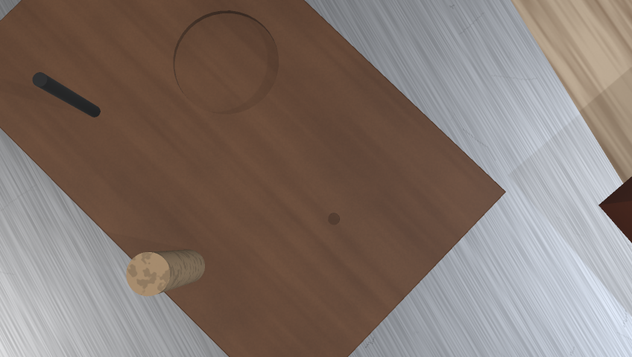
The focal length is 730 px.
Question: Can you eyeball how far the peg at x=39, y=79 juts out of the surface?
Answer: 6 centimeters

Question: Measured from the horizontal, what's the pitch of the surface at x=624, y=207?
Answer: 90°

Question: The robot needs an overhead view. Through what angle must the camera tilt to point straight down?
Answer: 5°

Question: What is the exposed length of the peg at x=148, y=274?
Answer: 7 centimeters

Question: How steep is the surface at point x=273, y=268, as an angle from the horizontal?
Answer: 0°

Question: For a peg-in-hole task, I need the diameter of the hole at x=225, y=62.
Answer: 4 centimeters

